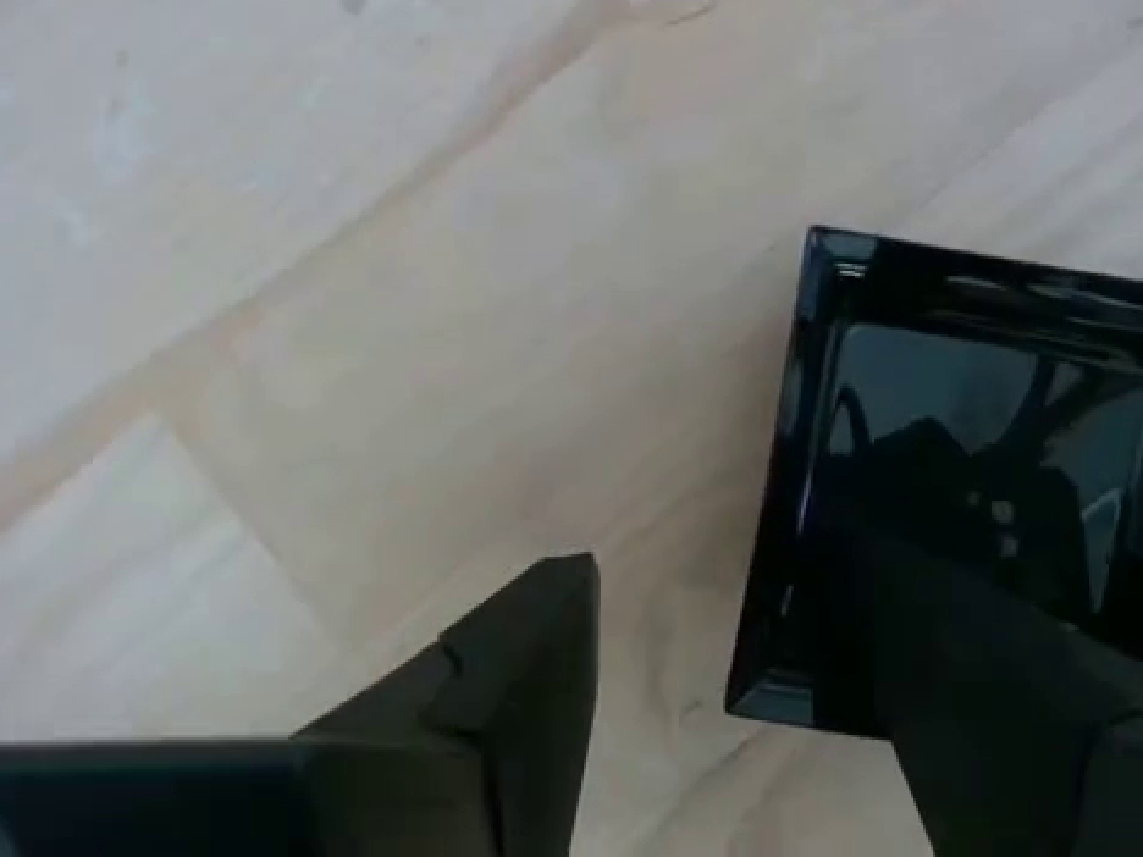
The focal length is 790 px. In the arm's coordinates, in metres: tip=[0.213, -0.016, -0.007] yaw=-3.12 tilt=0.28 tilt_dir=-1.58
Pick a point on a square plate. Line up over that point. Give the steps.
Square plate: pixel (1019, 506)
Going straight down, the gripper lands at: (719, 563)
Offset right in the picture ≈ 0.038 m
Offset up in the picture ≈ 0.009 m
Picture right, in the arm's axes = (cos(yaw), sin(yaw)) = (cos(-3.12), sin(-3.12)) = (-1.000, -0.022)
Picture up, in the arm's axes = (-sin(yaw), cos(yaw)) = (0.022, -1.000)
Move = offset right · picture right + offset up · picture up = 0.038 · (-1.000, -0.022) + 0.009 · (0.022, -1.000) = (-0.038, -0.010) m
Goal = tip + move = (0.213, -0.016) + (-0.038, -0.010) = (0.175, -0.026) m
Distance to move = √((-0.038)² + (-0.010)²) = 0.039 m
Already lined up (within 0.02 m)? 0.039 ≥ 0.02, so no
